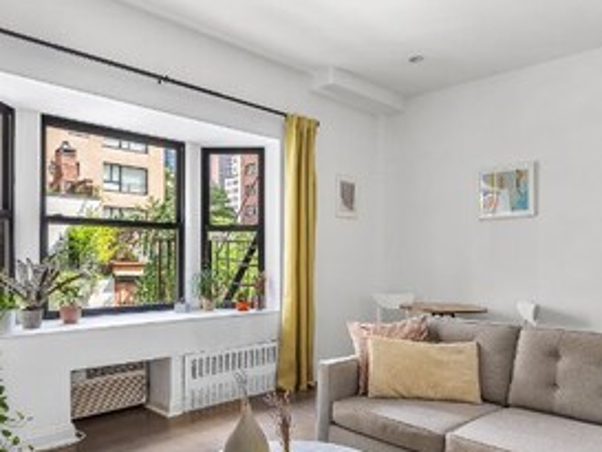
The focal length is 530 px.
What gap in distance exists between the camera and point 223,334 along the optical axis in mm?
3972

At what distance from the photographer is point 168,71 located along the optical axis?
144 inches

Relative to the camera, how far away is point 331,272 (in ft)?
15.5

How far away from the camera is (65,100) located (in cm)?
339

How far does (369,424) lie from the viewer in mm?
2445

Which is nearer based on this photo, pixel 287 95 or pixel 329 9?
pixel 329 9

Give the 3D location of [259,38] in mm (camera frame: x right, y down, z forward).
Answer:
(-293, -1353, 3942)

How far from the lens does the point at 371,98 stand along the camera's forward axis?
4868 millimetres

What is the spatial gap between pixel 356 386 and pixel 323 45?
8.48 feet

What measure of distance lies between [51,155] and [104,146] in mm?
396

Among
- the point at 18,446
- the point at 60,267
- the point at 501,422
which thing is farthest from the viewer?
the point at 60,267

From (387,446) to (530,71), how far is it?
336cm

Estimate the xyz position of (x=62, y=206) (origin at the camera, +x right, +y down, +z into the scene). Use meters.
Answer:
(-1.66, -0.12, 3.77)

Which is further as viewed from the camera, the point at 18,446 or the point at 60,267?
the point at 60,267

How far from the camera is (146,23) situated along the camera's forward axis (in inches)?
140

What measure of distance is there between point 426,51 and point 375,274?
2131 mm

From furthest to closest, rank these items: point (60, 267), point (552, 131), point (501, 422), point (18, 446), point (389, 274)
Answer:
point (389, 274), point (552, 131), point (60, 267), point (18, 446), point (501, 422)

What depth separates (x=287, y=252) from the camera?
14.1 ft

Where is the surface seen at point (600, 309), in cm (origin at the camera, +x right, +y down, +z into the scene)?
(225, 64, 383)

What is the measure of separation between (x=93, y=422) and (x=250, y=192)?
219cm

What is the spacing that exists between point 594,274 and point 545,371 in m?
1.79

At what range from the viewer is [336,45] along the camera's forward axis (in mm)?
4065

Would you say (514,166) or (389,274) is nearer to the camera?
(514,166)
